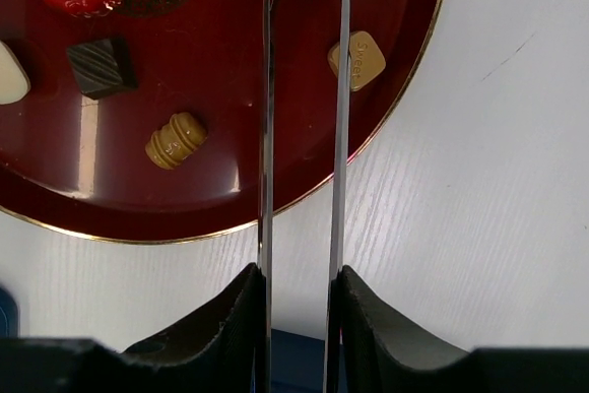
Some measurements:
Q1. After the dark cube at pixel [103, 68] and the tan square at pixel [369, 61] trade places, the dark cube at pixel [103, 68] ends up on which side of where it started in the image, right or left?
A. right
B. left
A1. A

Q2. Would denying that the dark cube at pixel [103, 68] is to the left of the tan square at pixel [369, 61] be a mistake?
A. no
B. yes
A2. B

Q3. Suppose the red plate at pixel [66, 165] and a cup placed at the exact middle of the image trade positions. Which way does the red plate at pixel [66, 165] travel, right or left?
A. left
B. right
A3. B

Q4. Measuring distance in pixels from the image's bottom edge, which of the tan square at pixel [369, 61] or the tan barrel chocolate at pixel [173, 142] is farther?
A. the tan barrel chocolate
B. the tan square
A4. B

